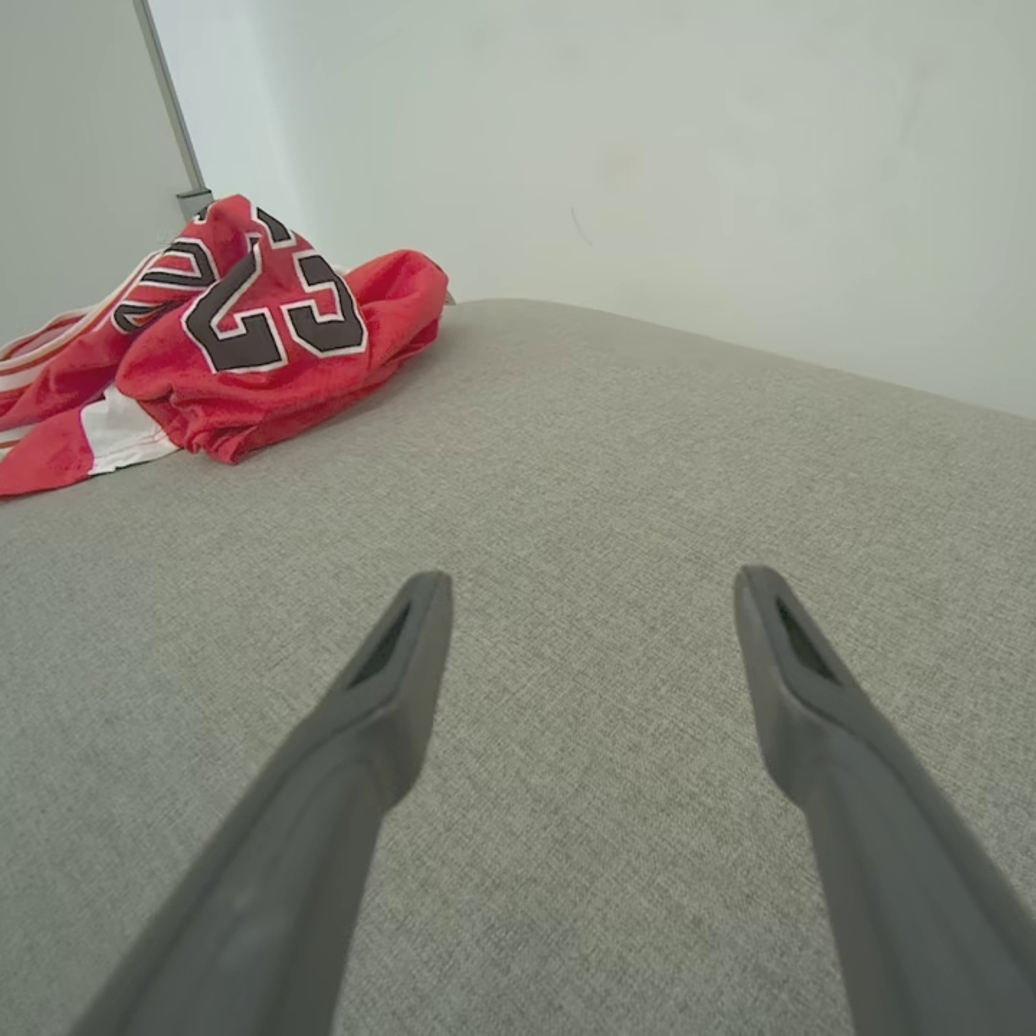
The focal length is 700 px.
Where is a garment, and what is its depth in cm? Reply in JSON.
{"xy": [243, 340], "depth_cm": 33.3}
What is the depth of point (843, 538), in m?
0.25
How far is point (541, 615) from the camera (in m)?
0.23
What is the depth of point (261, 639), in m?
0.25
